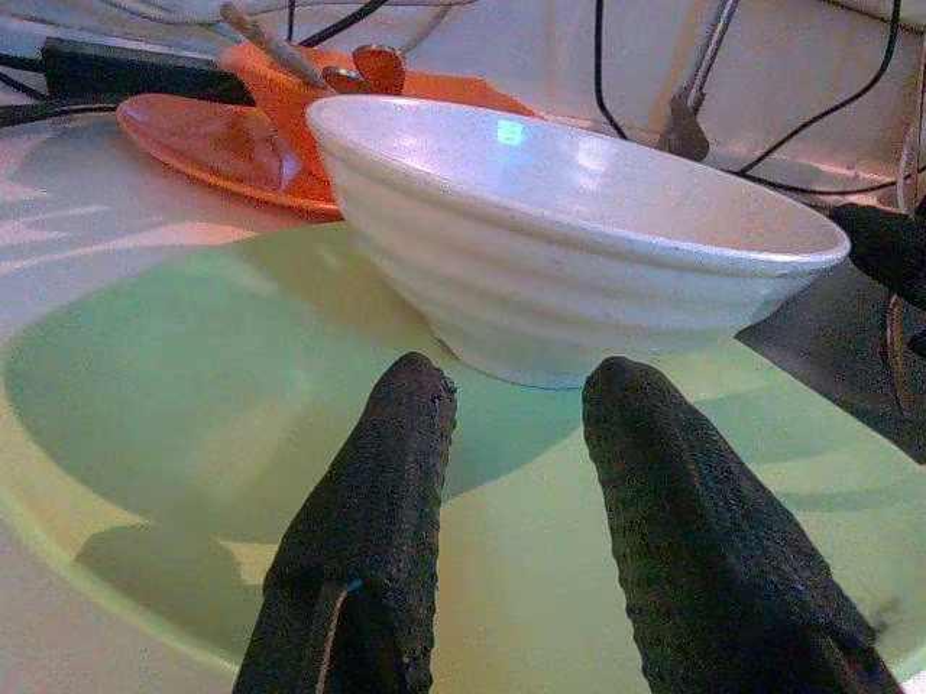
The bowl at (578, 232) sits 11.6 centimetres from the camera.
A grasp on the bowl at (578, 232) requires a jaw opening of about 11.5 centimetres.
